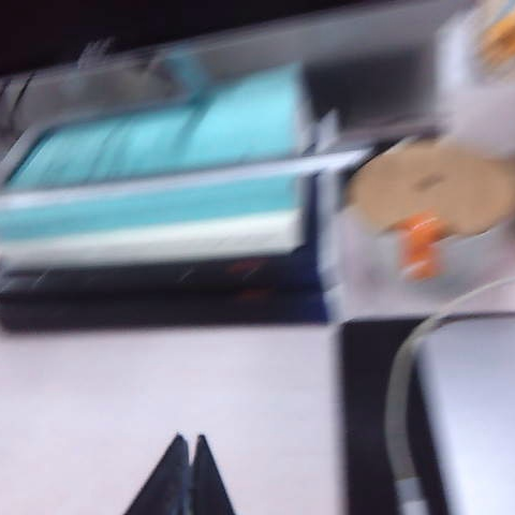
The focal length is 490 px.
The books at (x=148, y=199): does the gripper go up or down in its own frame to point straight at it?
It's down in the gripper's frame.
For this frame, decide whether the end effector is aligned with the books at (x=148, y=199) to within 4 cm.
nope
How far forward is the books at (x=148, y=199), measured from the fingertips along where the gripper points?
Close to 268 mm.
